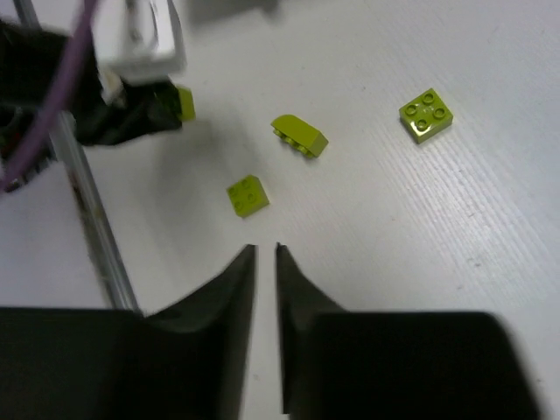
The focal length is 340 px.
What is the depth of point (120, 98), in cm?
24.9
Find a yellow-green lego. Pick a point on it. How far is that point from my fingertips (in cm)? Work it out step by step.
Where the fingertips would meet: at (265, 253), depth ≈ 14.9 cm
Yellow-green lego: at (424, 115), depth ≈ 28.7 cm
Ahead = object depth - fingertip depth = 28.7 - 14.9 = 13.8 cm
Right of the fingertips ≈ 12.8 cm
Down from the fingertips ≈ -10.0 cm
Distance = √(ahead² + right² + down²) = √(13.8² + 12.8² + (-10.0)²) = 21.3 cm
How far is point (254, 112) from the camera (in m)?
0.373
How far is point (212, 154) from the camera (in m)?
0.388
